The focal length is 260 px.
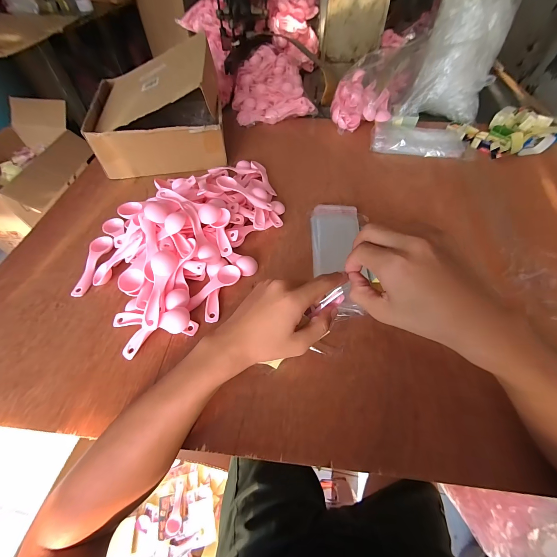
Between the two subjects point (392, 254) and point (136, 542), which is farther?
point (136, 542)

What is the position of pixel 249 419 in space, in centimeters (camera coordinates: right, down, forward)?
(-3.5, 16.9, 31.2)

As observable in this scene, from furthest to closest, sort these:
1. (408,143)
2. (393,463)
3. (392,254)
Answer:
1. (408,143)
2. (393,463)
3. (392,254)

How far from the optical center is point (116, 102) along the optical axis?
23.17 inches

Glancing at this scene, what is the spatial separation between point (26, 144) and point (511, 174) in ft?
9.16

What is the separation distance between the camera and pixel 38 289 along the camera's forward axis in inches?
16.70

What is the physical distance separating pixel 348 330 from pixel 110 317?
0.35 metres

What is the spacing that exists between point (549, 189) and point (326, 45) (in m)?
0.79

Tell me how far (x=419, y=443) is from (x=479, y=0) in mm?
895

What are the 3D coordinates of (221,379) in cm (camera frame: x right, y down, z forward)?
(-5.6, 9.9, 25.5)

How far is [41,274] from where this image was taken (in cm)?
43.8

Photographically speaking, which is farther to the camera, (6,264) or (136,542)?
(136,542)

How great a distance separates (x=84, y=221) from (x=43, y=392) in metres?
0.33

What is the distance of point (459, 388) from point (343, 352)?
144mm

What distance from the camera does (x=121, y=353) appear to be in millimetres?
357

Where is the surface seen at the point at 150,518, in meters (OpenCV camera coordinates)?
(-0.355, 0.665, 0.720)

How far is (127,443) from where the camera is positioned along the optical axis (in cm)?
23.9

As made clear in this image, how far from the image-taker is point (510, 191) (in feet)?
1.76

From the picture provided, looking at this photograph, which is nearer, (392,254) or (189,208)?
(392,254)

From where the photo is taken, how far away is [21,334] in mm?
375

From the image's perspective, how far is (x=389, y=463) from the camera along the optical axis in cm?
28.4

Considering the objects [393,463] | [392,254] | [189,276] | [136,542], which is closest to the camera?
[392,254]

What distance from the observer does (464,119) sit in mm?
715
